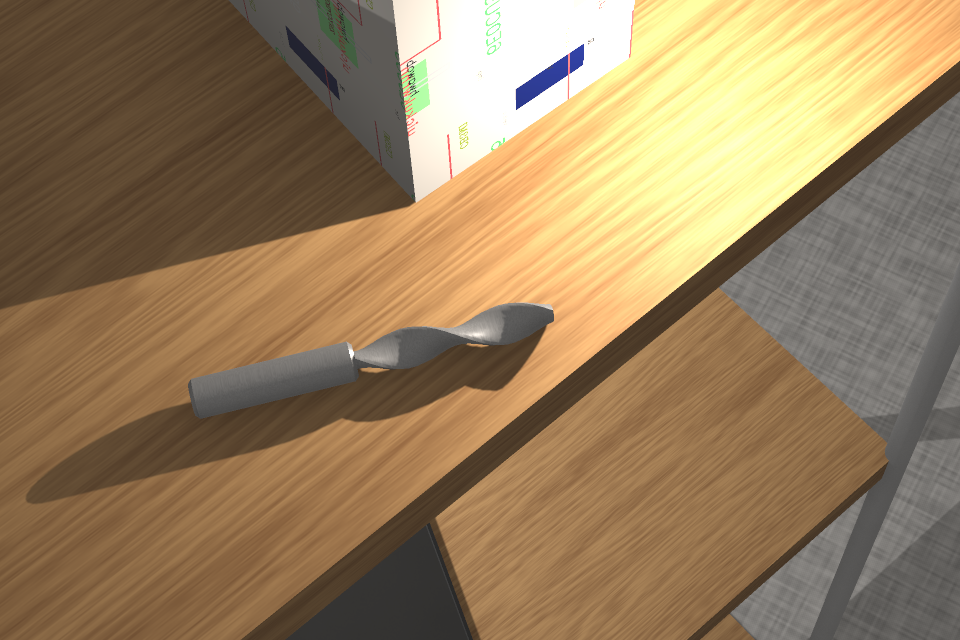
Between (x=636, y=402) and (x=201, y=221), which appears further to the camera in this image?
(x=636, y=402)

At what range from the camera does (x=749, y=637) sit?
102.5cm

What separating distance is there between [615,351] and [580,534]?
31.6cm

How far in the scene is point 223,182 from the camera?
1.418 ft

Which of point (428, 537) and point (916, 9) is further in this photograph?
point (428, 537)

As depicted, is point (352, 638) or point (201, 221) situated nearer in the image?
point (201, 221)

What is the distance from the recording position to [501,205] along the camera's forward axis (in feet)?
1.401

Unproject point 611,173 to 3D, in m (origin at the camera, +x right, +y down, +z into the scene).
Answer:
(0.031, -0.034, 0.430)

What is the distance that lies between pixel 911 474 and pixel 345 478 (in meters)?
0.751

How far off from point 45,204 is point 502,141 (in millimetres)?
109

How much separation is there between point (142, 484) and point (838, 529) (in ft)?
2.422

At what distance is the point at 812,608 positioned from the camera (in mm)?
1050

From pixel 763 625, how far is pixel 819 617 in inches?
5.52

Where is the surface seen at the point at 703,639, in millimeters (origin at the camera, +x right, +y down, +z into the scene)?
(125, 179, 1025)

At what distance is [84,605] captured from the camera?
383 millimetres

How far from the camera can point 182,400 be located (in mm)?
405

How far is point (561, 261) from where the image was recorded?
16.51 inches

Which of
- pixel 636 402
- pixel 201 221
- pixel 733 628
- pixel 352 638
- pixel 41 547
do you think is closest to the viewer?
pixel 41 547

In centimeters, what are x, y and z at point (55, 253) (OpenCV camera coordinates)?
(-9.8, -1.5, 42.4)

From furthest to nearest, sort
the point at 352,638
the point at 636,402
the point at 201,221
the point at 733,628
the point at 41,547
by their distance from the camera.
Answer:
the point at 733,628 > the point at 636,402 > the point at 352,638 > the point at 201,221 > the point at 41,547

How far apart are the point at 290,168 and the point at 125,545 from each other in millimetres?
100

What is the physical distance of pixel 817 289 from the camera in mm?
1149

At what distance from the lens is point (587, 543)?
720mm
